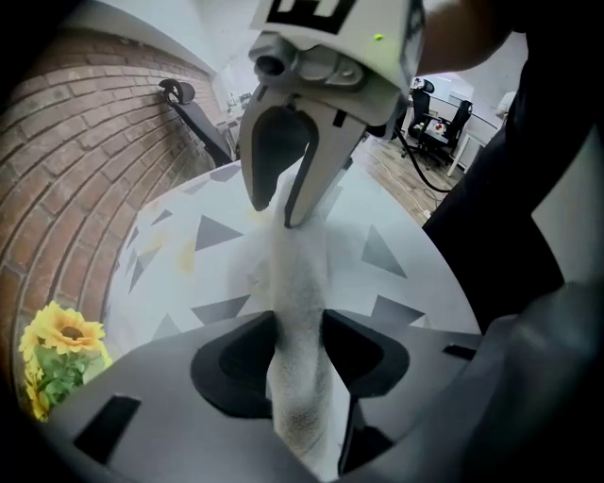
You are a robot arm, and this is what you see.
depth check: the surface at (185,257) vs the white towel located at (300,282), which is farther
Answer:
the surface at (185,257)
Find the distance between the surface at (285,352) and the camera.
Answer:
9.0 centimetres
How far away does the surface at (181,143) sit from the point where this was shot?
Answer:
57.3 centimetres
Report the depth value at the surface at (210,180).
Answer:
29.8 centimetres
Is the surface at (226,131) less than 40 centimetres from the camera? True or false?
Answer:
false
